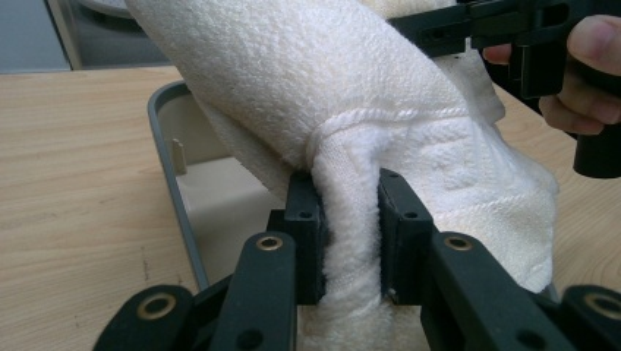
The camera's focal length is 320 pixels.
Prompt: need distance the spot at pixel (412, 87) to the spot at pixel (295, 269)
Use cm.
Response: The distance is about 7.3cm.

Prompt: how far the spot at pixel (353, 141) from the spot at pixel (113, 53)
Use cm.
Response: Estimated: 166.1cm.

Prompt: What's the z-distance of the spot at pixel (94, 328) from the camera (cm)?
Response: The camera is 20.0cm from the spot at pixel (94, 328).

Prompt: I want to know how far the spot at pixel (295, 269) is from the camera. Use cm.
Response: It's 6.3cm away.

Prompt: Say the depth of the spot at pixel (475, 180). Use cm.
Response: 12.0cm from the camera.

